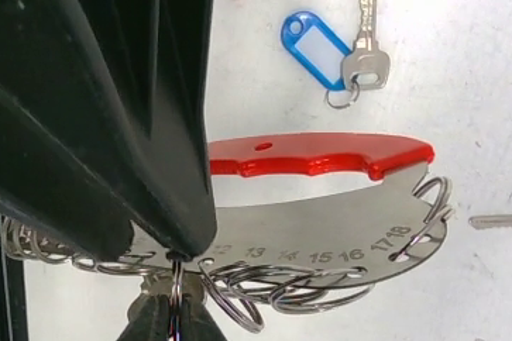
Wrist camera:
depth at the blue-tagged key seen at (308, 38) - 29cm.
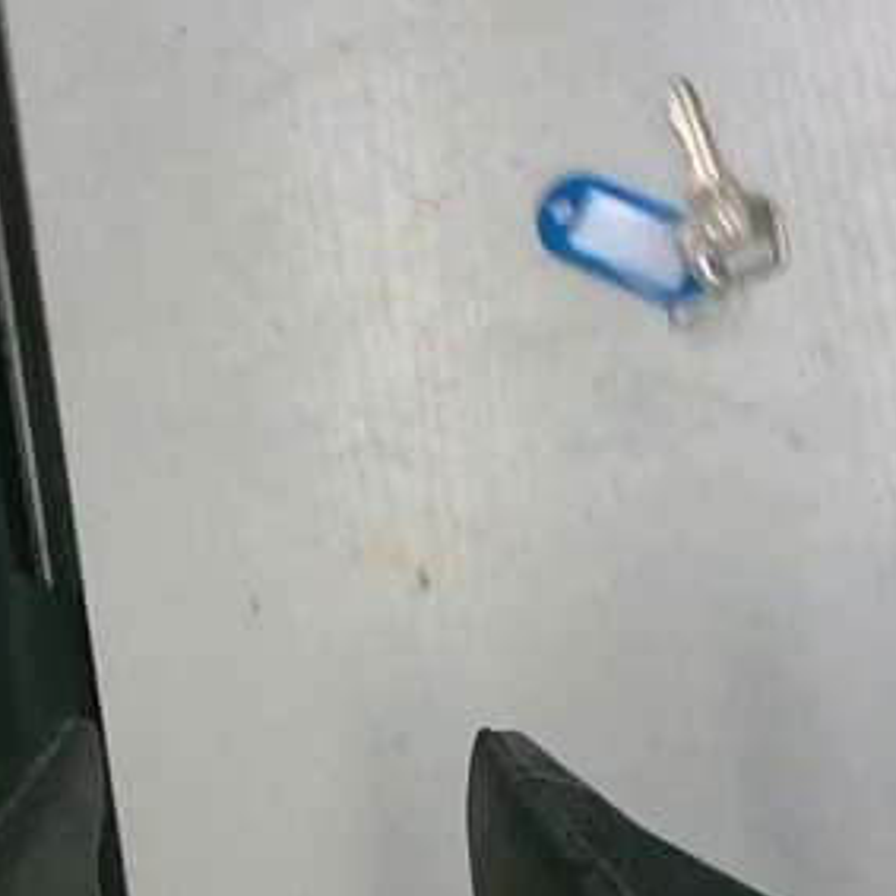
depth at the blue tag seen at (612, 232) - 31cm.
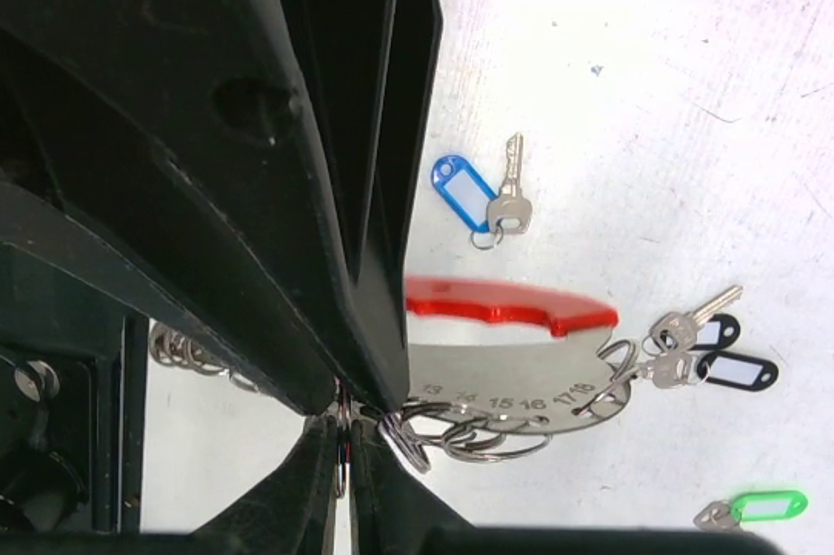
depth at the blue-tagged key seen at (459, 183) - 33cm.
